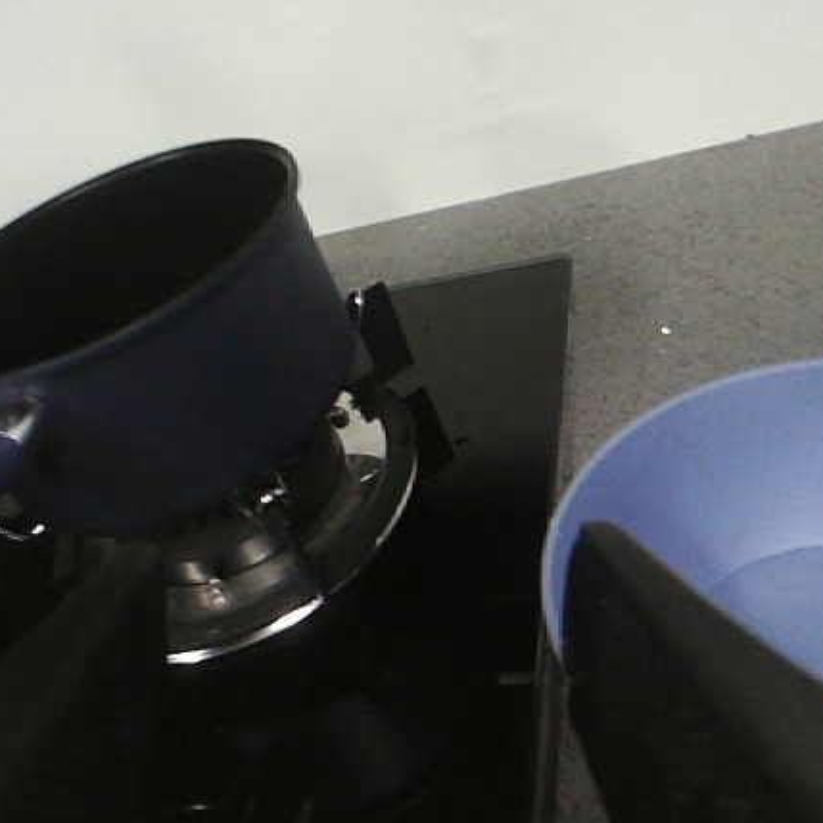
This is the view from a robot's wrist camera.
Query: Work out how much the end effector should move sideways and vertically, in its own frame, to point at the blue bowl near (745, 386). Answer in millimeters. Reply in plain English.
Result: In the gripper's own frame, pointing the fingers straight at the blue bowl near (745, 386) calls for a shift of 122 mm right and 47 mm down.
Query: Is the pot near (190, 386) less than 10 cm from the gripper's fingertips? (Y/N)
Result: N.
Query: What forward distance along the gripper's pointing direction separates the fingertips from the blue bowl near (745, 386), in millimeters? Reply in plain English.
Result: Measured along the approach axis, the fingertips are short of the blue bowl near (745, 386) by 175 mm.
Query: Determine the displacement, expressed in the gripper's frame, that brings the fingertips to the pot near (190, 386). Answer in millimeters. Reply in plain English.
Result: In the end effector's own frame, reaching the pot near (190, 386) takes a move of 58 mm left, 55 mm down and 198 mm forward.
